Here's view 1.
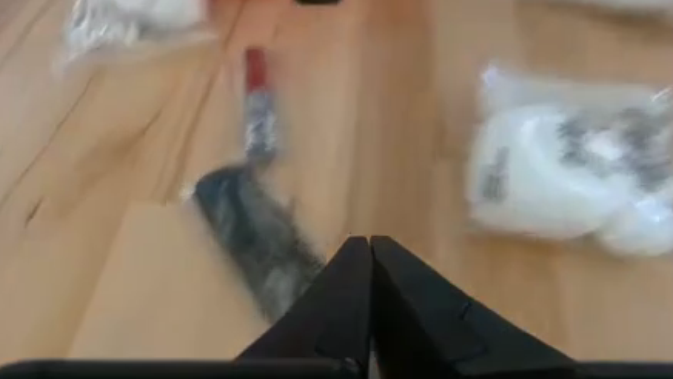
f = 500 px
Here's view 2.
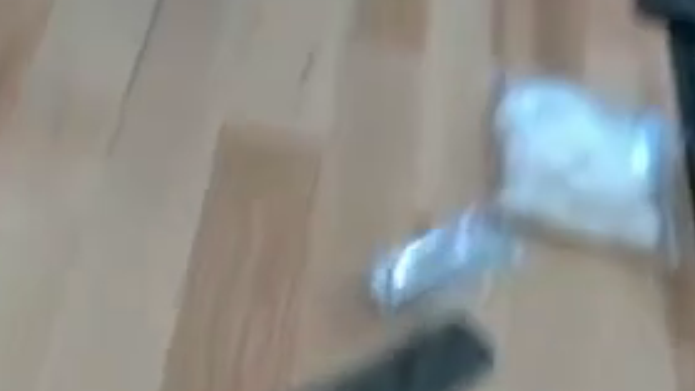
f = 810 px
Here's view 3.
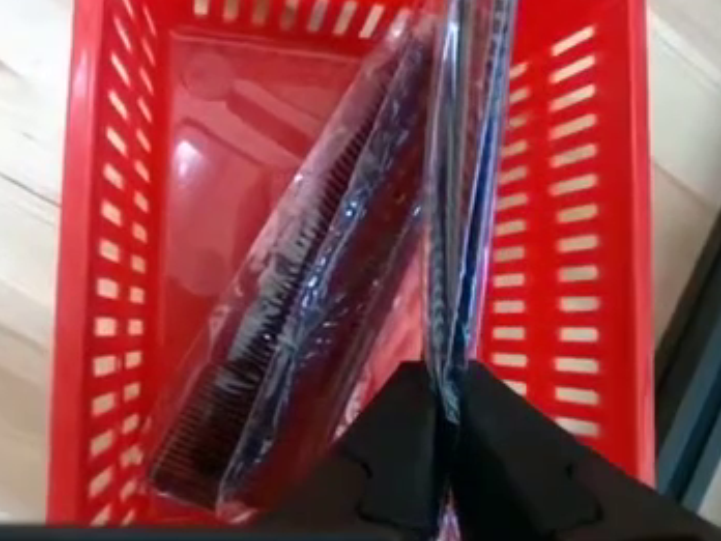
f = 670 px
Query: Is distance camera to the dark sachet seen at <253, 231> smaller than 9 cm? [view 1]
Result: No
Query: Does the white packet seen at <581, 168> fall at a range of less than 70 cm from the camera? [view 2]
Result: Yes
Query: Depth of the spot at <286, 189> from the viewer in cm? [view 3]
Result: 17.3
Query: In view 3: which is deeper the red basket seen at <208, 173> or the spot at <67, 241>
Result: red basket seen at <208, 173>
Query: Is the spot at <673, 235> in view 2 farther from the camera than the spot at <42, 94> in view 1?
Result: Yes
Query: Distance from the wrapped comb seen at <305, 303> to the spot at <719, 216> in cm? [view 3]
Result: 14.6
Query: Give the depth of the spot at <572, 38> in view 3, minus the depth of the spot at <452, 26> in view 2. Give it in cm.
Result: -28.2
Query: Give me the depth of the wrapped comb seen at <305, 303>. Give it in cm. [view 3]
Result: 14.9
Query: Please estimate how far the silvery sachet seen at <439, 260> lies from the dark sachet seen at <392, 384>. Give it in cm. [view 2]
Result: 6.5
